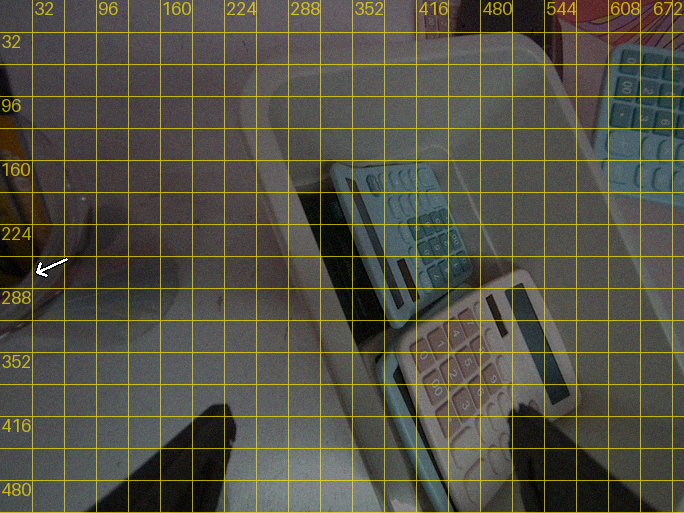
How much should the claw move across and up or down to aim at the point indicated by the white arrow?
Slide 3.9 in to the left and 1.7 in up.
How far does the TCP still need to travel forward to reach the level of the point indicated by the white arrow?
Looks like 0.6 in.
